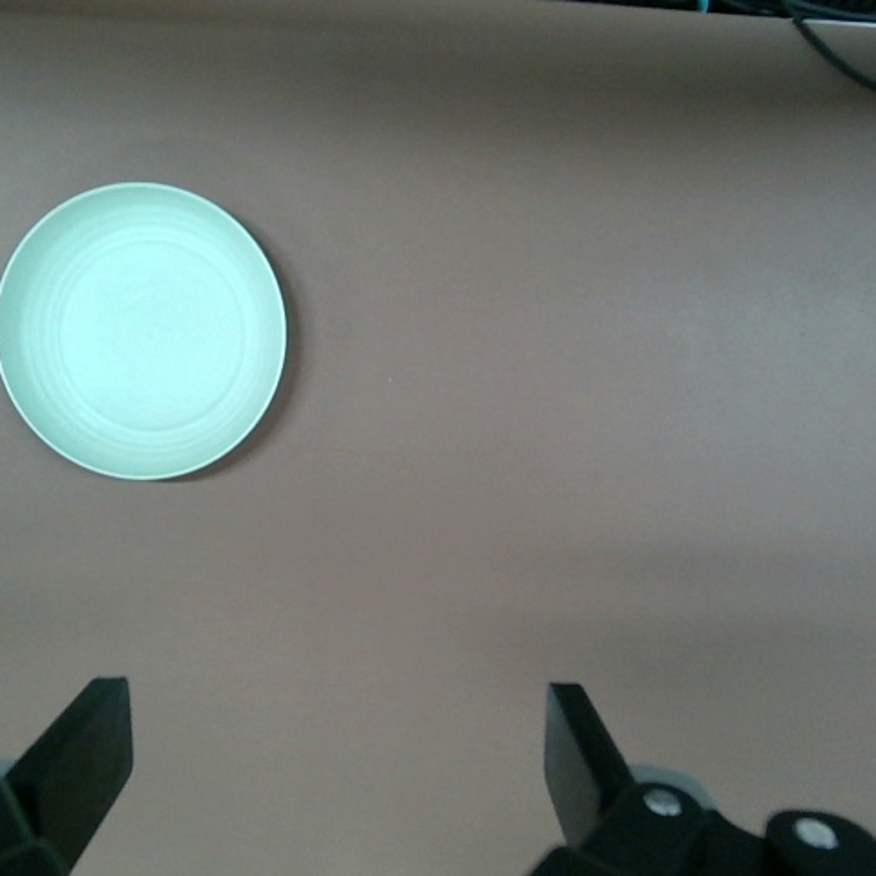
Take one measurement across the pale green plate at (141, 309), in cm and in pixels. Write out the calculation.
Physical span ~ 22.8 cm
Edges: (140, 183), (140, 479)
Apparent span = 479 - 183 = 296 px
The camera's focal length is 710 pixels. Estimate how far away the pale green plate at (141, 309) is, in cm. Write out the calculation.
Depth = focal length * physical span / apparent span = 710 * 22.8 / 296 = 54.7 cm
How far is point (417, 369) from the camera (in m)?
0.56
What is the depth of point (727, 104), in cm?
55.2
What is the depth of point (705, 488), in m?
0.57
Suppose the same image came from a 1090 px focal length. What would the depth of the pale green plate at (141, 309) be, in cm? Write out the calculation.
Depth = focal length * physical span / apparent span = 1090 * 22.8 / 296 = 84.0 cm
